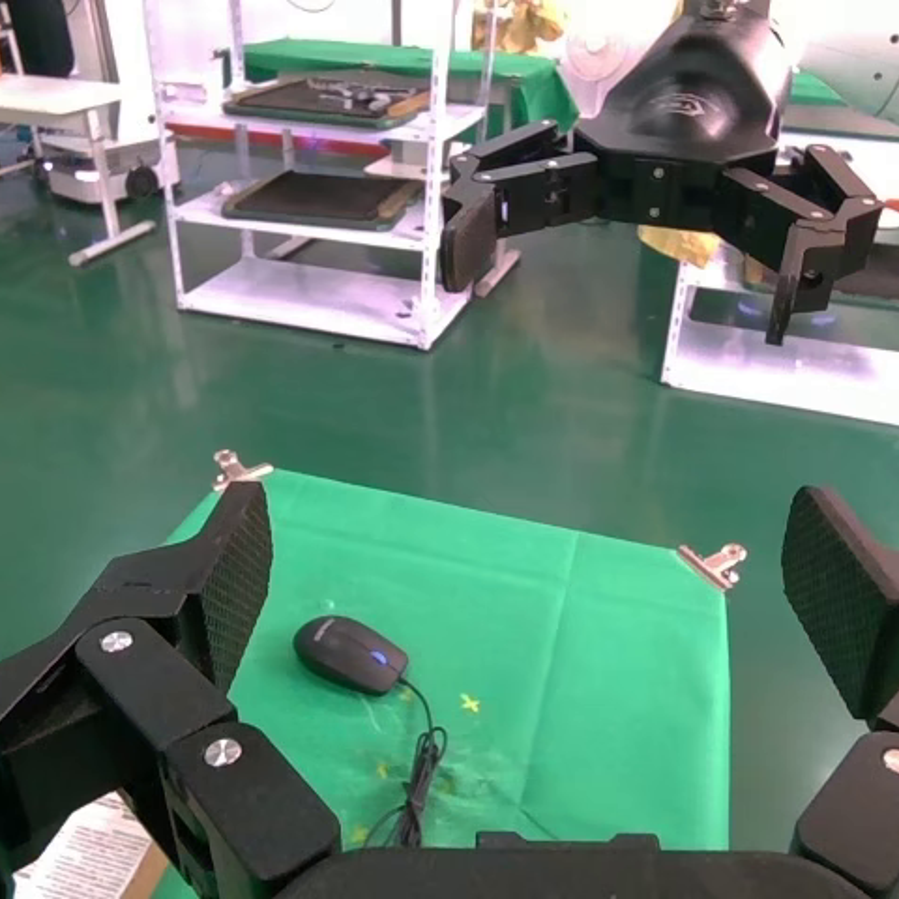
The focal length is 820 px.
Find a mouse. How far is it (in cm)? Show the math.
Position in the image: (351, 656)
Edge pixels: (300, 629), (399, 679)
Size in pixels = sqrt((399 - 300)^2 + (679 - 629)^2) = 111 px
True size: about 9.5 cm
Depth = focal length * true size / size in pixels = 820 * 9.5 / 111 = 70.2 cm
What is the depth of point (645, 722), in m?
0.68
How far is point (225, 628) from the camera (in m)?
0.13
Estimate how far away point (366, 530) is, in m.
0.86
